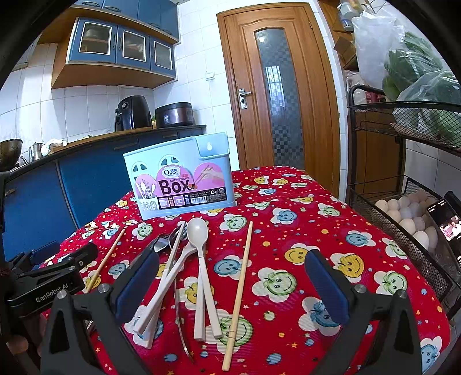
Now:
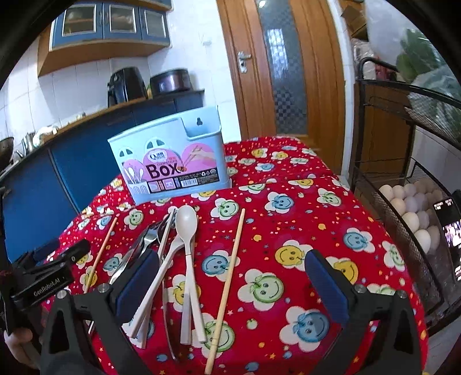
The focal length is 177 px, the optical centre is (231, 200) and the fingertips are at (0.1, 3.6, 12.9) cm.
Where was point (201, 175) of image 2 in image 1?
[210, 194]
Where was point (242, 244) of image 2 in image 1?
[252, 249]
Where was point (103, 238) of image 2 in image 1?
[109, 246]
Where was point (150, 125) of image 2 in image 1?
[165, 143]
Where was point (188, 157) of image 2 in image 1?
[199, 175]
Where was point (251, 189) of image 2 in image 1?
[257, 206]
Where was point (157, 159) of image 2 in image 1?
[170, 175]
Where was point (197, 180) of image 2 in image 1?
[206, 198]
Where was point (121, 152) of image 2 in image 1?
[135, 166]
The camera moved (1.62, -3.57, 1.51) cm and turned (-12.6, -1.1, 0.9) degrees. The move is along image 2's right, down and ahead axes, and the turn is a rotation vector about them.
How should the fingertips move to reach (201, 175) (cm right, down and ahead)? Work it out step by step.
Match in image 1: (210, 194)
Lens distortion: small
Without the rotation = (210, 194) rotated by (12.6, 1.1, -0.9) degrees = (212, 154)
Parallax in y = 154 - 175 = -21 px
Pixels from centre = 154 - 200 = -46 px
Depth = (focal length × move down - pixels from centre × move ahead) / parallax = (177 × (-3.57) - (-46) × 1.51) / (-21) = (-631.89 - (-69.46)) / (-21) = -562.43 / (-21) = 26.8 cm
Right of the camera = (x - centre x) × depth / focal length = (201 - 231) × 26.8 / 177 = -4.5 cm
Down from the camera = (y - centre y) × depth / focal length = (175 - 200) × 26.8 / 177 = -3.8 cm
From the fingertips = (right, down, depth) - fingertips = (-4.5, -3.8, 26.8) - (0.1, 3.6, 12.9) = (-4.6, -7.4, 13.9) cm
Would closing now pinch that exact spot? no
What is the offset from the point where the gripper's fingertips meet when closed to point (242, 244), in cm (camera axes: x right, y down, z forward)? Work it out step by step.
Match in image 1: (252, 249)
Lens distortion: small
Without the rotation = (252, 249) rotated by (12.6, 1.1, -0.9) degrees = (255, 209)
Parallax in y = 209 - 244 = -35 px
Pixels from centre = 209 - 200 = 9 px
Depth = (focal length × move down - pixels from centre × move ahead) / parallax = (177 × (-3.57) - 9 × 1.51) / (-35) = (-631.89 - 13.59) / (-35) = -645.48 / (-35) = 18.4 cm
Right of the camera = (x - centre x) × depth / focal length = (242 - 231) × 18.4 / 177 = 1.1 cm
Down from the camera = (y - centre y) × depth / focal length = (244 - 200) × 18.4 / 177 = 4.6 cm
From the fingertips = (right, down, depth) - fingertips = (1.1, 4.6, 18.4) - (0.1, 3.6, 12.9) = (1.0, 1.0, 5.5) cm
Would closing now pinch that exact spot? no
